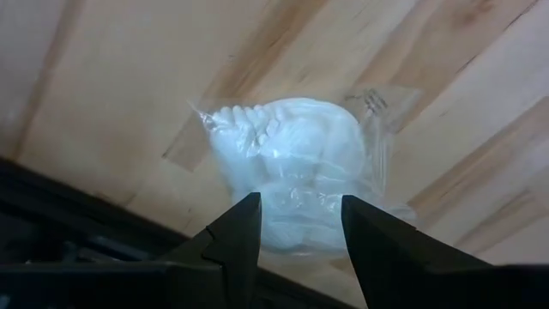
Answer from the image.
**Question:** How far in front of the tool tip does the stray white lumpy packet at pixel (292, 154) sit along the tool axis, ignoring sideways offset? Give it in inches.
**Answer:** 0.7 inches or so.

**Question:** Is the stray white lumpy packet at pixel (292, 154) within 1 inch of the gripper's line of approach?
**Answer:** yes

